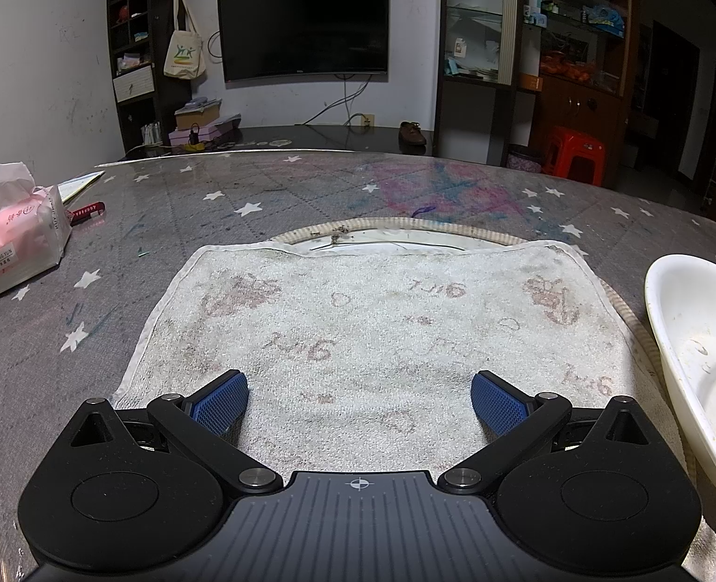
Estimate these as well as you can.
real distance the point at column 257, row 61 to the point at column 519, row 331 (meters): 2.2
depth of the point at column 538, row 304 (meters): 0.2
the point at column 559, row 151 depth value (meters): 1.6
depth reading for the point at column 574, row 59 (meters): 1.6
